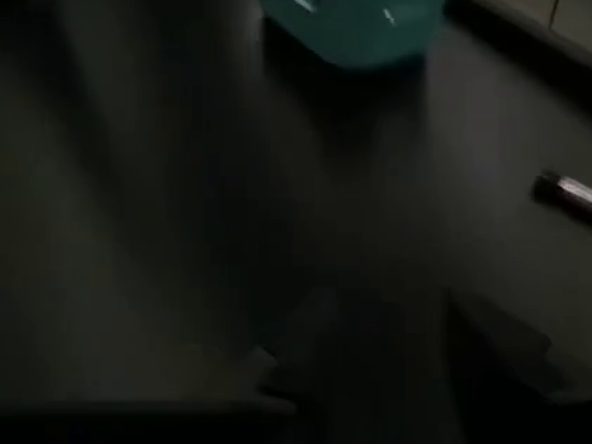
Estimate depth: the spot at pixel [236, 250]. Reply in plain English.

Approximately 8.1 inches.

Quick check: how far is the spot at pixel [418, 405] from the spot at pixel [419, 184]? Reply in plain English.

My estimate is 4.6 inches.

Tell me how far into the scene the spot at pixel [526, 118] sits, measured from the camera. Reply in plain English.

10.8 inches from the camera.

Of the spot at pixel [418, 405] and the spot at pixel [419, 184], which one is farther from the camera? Reply in plain English.

That's the spot at pixel [419, 184].

How far from the camera would you say the spot at pixel [145, 204] is? Reply in plain English.

Depth: 9.0 inches.

Say the depth of the spot at pixel [522, 173]. Reply in plain English.

Around 9.4 inches.

Depth estimate for the spot at pixel [165, 349], please. Reply in plain English.

The spot at pixel [165, 349] sits about 6.7 inches away.

